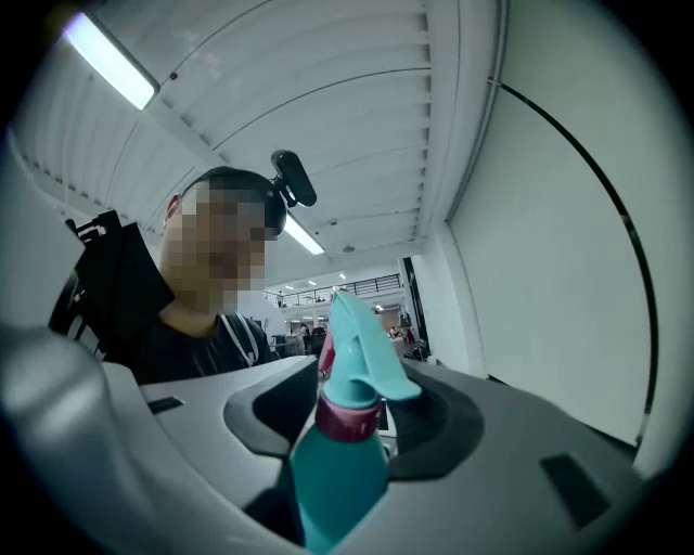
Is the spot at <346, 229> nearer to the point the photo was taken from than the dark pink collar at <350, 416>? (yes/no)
No
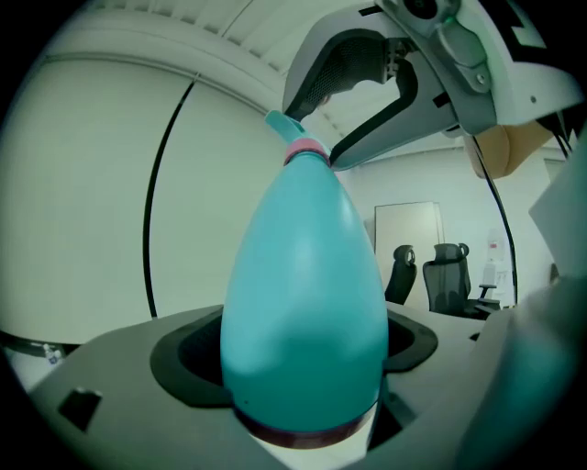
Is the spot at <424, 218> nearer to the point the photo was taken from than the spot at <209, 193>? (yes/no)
No
